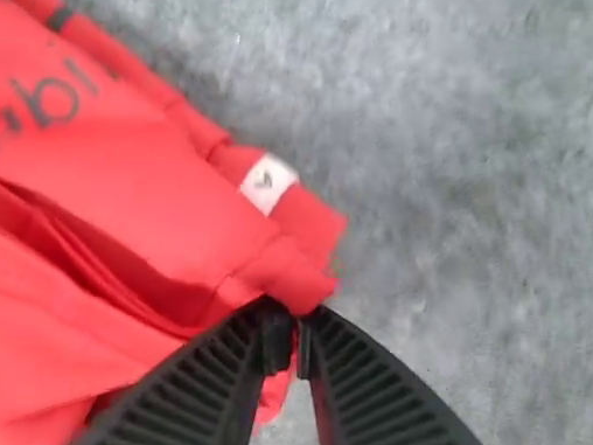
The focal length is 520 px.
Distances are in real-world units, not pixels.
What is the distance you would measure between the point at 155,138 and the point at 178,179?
1.1 cm

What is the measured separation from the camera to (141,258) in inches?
5.01

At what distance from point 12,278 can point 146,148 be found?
0.137 feet

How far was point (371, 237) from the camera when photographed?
15.9 centimetres

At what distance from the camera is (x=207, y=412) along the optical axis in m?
0.089

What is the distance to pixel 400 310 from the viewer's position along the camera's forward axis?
0.527ft

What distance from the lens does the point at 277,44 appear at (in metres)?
0.153

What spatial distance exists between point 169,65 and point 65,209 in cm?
5.3

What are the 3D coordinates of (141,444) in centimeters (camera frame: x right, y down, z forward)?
(-2.3, 3.3, 8.0)

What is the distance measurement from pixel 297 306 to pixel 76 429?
0.201ft

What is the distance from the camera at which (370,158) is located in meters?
0.157

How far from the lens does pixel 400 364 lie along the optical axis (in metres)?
0.101

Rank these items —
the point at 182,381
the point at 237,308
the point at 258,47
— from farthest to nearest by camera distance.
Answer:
1. the point at 258,47
2. the point at 237,308
3. the point at 182,381

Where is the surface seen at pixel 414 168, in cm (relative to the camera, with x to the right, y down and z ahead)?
(3.6, -1.6, 15.7)

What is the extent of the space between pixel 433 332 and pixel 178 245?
84 millimetres

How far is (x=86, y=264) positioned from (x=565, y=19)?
5.93 inches

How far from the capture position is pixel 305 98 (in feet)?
0.508

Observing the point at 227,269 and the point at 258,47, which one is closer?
the point at 227,269

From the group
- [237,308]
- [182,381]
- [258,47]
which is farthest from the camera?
[258,47]

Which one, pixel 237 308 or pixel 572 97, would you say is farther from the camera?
pixel 572 97

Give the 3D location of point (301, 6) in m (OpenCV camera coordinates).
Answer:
(0.002, -0.062, 0.152)

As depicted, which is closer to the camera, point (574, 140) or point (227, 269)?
point (227, 269)

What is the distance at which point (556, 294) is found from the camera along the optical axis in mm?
162
